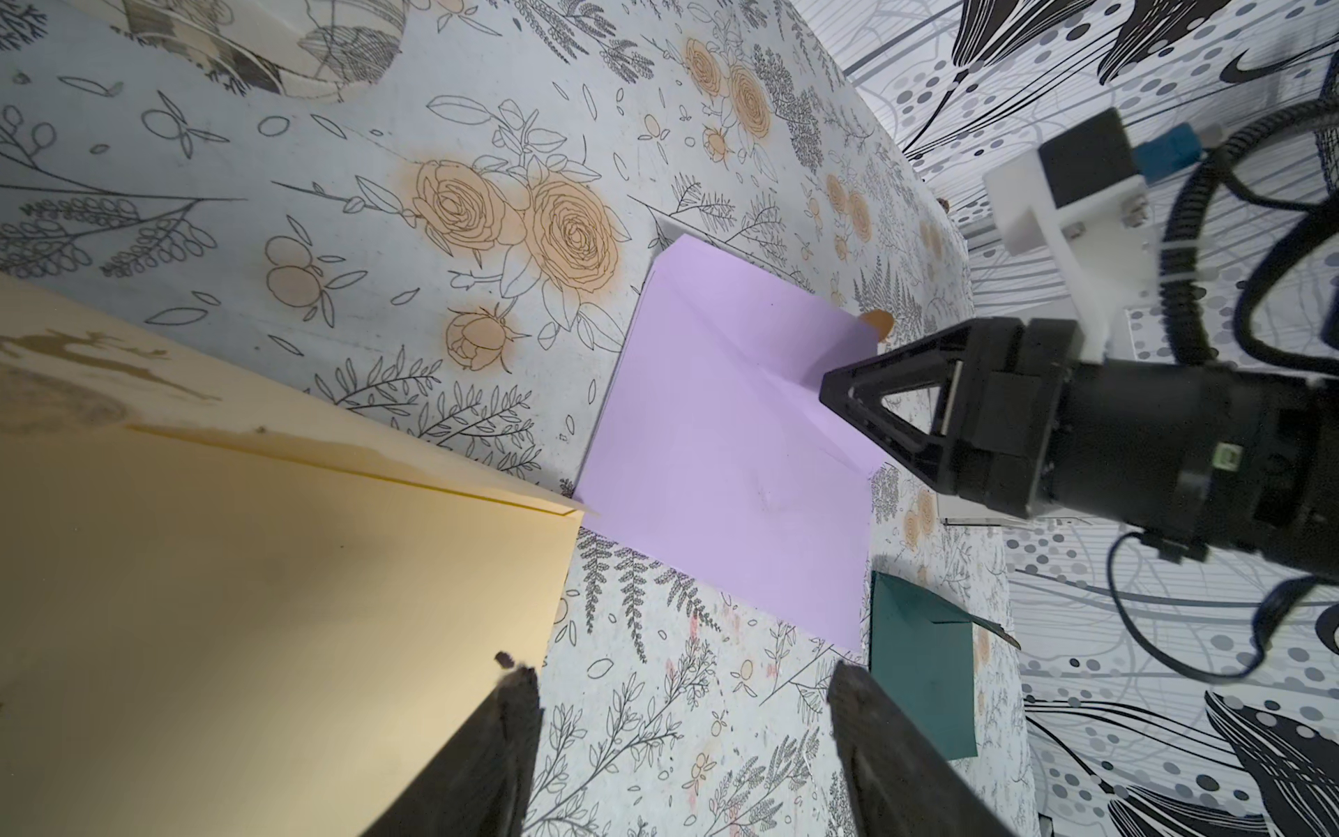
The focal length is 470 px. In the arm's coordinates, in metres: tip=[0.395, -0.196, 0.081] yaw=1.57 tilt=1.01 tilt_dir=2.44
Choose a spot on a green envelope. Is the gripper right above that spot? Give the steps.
Green envelope: pixel (918, 626)
Going straight down, the gripper lands at: (513, 640)
Gap right in the image ≈ 0.337 m
Gap up in the image ≈ -0.034 m, after correcting for the viewing angle (in raw pixels, the point is above the landing spot)
Image right, in the arm's axes = (cos(yaw), sin(yaw)) = (cos(1.57), sin(1.57)) = (0.001, 1.000)
Image up, in the arm's axes = (-sin(yaw), cos(yaw)) = (-1.000, 0.001)
Move = gap right * image right + gap up * image up = 0.337 * (0.001, 1.000) + (-0.034) * (-1.000, 0.001) = (0.034, 0.337) m
Goal = tip + move = (0.395, -0.196) + (0.034, 0.337) = (0.429, 0.141) m
Distance to move = sqrt(0.034^2 + 0.337^2) = 0.339 m
Lined up (within 0.02 m)? 0.339 >= 0.02, so no
